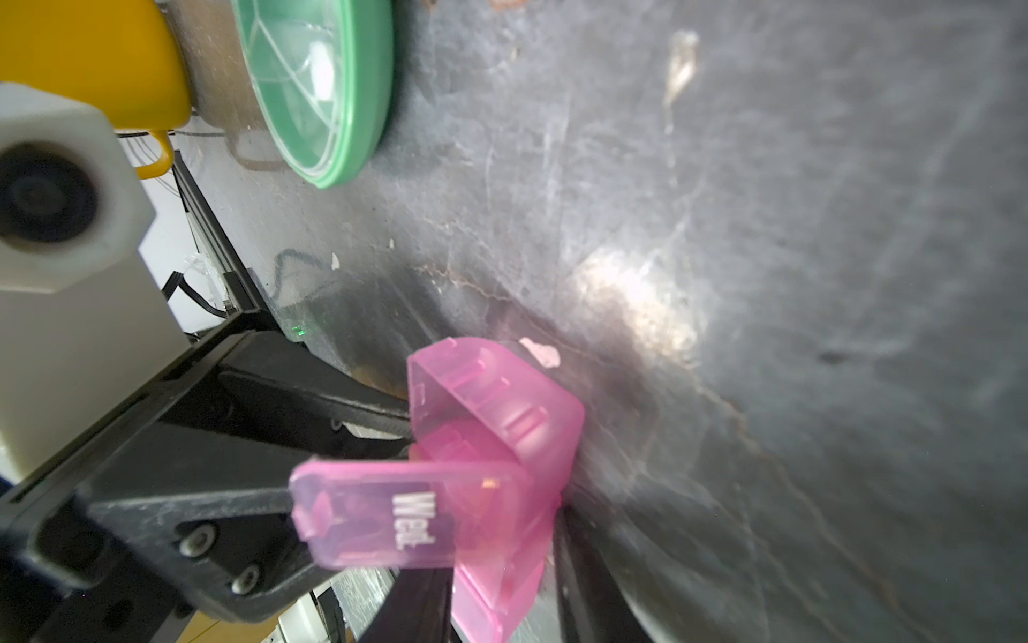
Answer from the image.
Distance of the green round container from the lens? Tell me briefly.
Approximately 9.9 cm.

